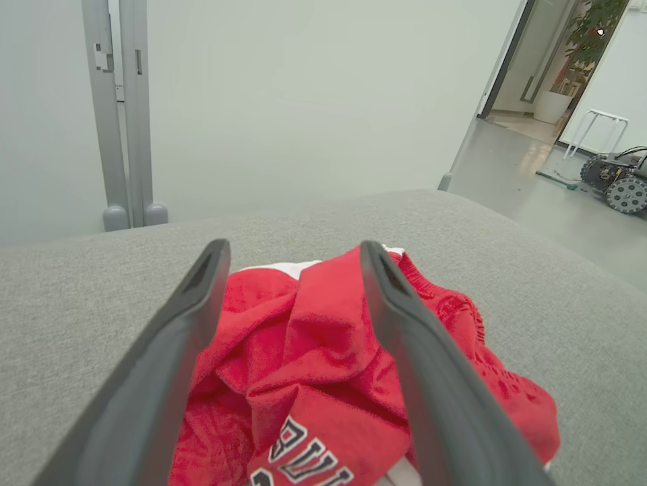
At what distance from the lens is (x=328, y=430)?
12.3cm

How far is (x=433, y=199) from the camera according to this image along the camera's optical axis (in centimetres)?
56.7

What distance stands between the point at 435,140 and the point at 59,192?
0.94 metres

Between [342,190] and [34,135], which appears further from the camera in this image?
[342,190]

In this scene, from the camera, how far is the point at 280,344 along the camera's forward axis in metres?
0.15

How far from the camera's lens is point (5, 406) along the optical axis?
14.7cm

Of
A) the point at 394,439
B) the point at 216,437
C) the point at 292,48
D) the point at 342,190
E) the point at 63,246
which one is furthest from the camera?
the point at 342,190

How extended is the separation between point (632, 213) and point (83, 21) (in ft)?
11.67

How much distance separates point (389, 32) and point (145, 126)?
1.756ft

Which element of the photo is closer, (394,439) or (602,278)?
(394,439)

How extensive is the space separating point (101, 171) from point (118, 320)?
16.45 inches

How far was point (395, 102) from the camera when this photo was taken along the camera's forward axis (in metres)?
0.82

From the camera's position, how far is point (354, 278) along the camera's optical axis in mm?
164

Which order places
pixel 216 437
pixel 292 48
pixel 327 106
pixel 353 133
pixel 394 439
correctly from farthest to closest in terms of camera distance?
pixel 353 133
pixel 327 106
pixel 292 48
pixel 216 437
pixel 394 439

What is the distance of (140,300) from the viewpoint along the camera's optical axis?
0.23 meters

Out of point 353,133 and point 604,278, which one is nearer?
point 604,278

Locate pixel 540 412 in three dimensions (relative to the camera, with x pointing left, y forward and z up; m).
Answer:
(-0.101, 0.165, -0.080)

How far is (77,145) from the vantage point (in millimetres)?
466

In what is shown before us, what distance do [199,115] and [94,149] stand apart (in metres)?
0.18

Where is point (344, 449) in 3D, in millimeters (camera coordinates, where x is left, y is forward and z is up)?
(-7, 121, -74)

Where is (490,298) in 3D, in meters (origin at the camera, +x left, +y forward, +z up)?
(-0.162, 0.341, -0.054)

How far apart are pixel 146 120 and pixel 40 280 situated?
1.224ft

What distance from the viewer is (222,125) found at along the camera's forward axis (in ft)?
1.91
